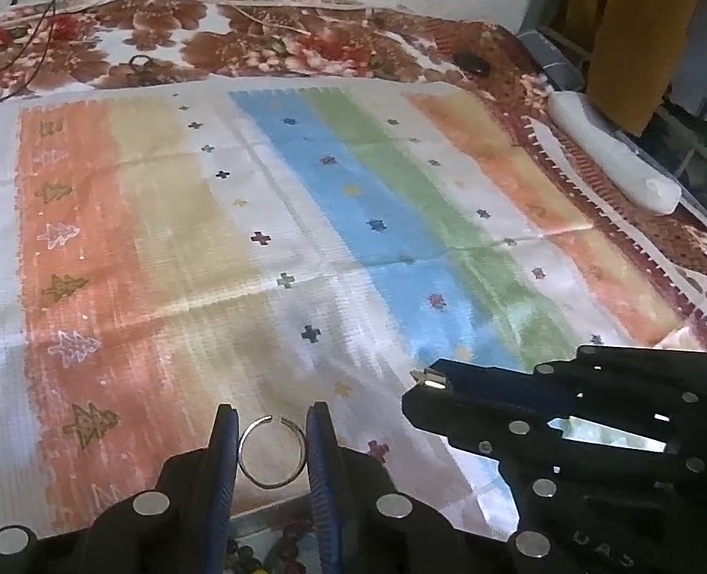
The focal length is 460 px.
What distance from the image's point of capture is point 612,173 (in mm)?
901

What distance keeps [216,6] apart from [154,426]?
83.8 cm

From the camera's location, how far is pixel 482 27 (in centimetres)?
105.4

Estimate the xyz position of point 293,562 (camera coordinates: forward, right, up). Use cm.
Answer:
(25.0, -3.1, -17.4)

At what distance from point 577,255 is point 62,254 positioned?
0.663m

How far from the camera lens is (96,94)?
554 millimetres

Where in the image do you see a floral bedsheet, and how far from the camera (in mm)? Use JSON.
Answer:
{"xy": [263, 34], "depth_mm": 785}

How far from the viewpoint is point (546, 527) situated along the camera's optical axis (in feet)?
0.329

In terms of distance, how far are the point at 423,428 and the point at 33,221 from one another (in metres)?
0.415

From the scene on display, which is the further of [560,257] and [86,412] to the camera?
[560,257]

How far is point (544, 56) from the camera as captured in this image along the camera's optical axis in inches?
43.68

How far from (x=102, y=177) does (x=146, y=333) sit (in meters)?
0.218

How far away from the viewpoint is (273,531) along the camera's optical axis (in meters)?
0.262

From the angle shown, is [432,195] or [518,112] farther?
[518,112]

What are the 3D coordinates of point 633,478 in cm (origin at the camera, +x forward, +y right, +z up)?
(10.4, 8.2, -5.1)

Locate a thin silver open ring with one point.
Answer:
(273, 451)

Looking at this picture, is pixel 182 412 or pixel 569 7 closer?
pixel 182 412

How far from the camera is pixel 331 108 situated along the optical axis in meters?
0.699

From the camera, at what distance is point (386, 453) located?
13.00 inches
